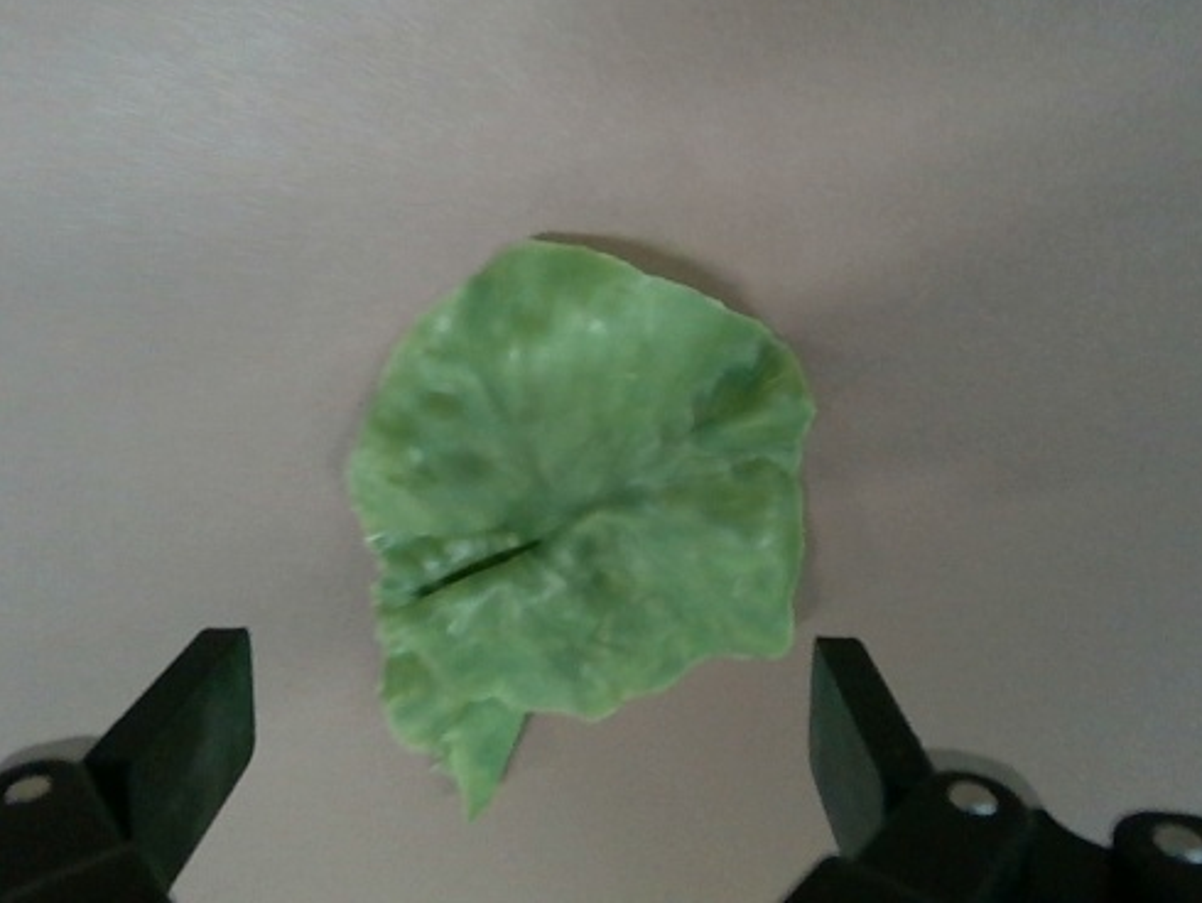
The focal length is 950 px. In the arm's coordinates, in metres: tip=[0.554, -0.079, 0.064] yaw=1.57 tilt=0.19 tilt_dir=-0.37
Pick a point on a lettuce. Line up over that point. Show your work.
Lettuce: at (587, 509)
Going straight down, the gripper lands at: (561, 550)
Error right in the image: about 0.006 m
Error up in the image: about 0.009 m
Image right, in the arm's axes = (cos(yaw), sin(yaw)) = (cos(1.57), sin(1.57)) = (0.001, 1.000)
Image up, in the arm's axes = (-sin(yaw), cos(yaw)) = (-1.000, 0.001)
Move = error right * image right + error up * image up = 0.006 * (0.001, 1.000) + 0.009 * (-1.000, 0.001) = (-0.009, 0.006) m
Goal = tip + move = (0.554, -0.079) + (-0.009, 0.006) = (0.545, -0.073) m
Length of the move = sqrt((-0.009)^2 + 0.006^2) = 0.011 m
Already lined up (within 0.02 m)? 0.011 < 0.02, so yes
